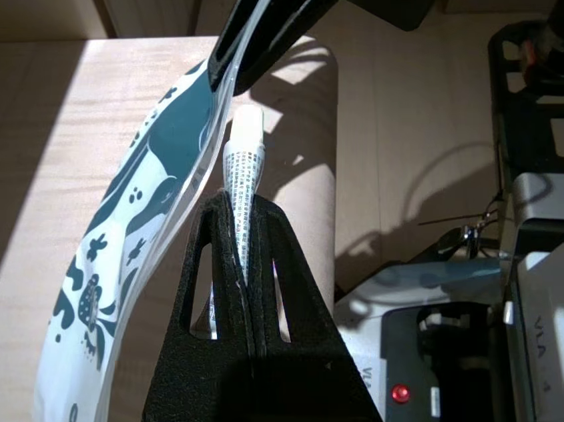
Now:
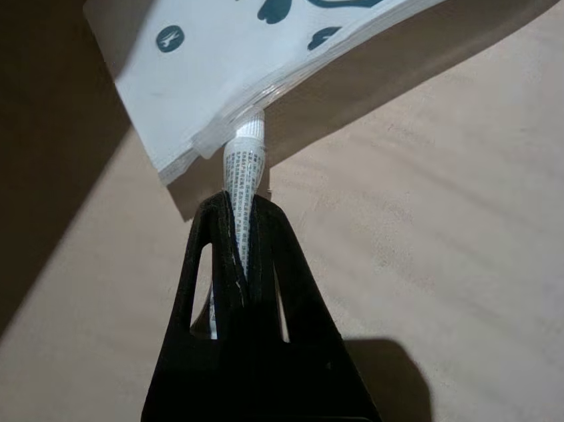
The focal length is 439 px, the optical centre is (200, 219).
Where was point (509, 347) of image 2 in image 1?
hidden
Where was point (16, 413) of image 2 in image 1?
out of view
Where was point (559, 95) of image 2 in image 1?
hidden
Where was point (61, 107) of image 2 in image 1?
out of view
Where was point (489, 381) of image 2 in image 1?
hidden
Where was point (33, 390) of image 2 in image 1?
out of view
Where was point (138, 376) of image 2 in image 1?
out of view
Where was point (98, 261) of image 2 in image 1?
out of view
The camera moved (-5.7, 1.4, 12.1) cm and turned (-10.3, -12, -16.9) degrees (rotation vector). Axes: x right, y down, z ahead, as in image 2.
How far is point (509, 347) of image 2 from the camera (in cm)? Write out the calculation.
In image 1: hidden, so can't triangulate
Depth ≈ 12.3 cm
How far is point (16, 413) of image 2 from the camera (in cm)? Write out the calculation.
In image 1: out of view, so can't triangulate
Depth ≈ 14.6 cm
